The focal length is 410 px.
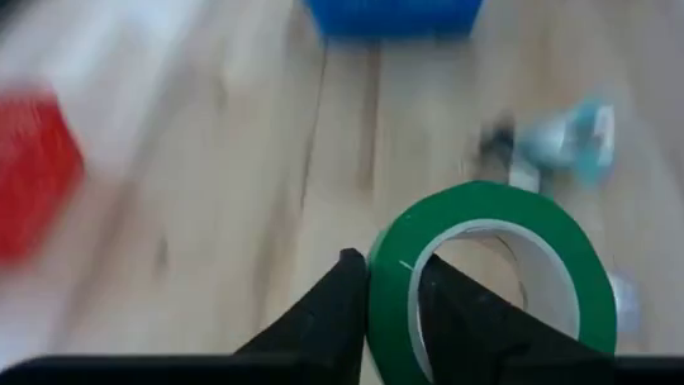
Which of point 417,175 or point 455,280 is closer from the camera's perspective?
point 455,280

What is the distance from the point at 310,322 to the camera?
0.067 m

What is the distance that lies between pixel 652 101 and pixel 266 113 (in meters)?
0.332

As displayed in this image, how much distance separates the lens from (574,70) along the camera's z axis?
1.218 feet

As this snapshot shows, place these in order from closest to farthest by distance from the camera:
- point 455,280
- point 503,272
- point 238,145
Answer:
point 455,280
point 503,272
point 238,145

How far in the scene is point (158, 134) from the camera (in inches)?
14.34

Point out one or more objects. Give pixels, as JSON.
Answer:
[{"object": "green tape roll", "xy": [490, 283]}]

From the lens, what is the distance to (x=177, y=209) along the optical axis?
310 mm

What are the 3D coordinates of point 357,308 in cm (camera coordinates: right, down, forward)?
(0.3, 2.3, 7.9)

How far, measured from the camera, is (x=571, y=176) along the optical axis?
0.967 ft

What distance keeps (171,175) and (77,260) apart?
0.291 ft

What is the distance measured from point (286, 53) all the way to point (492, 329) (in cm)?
40.6

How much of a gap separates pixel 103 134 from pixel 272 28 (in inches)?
8.24

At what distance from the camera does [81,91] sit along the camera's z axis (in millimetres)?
416

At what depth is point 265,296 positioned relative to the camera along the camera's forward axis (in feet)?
0.851

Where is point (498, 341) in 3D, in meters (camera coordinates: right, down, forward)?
(0.024, 0.023, 0.061)

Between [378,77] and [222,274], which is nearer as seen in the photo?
[222,274]

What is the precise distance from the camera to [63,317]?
26.3 centimetres
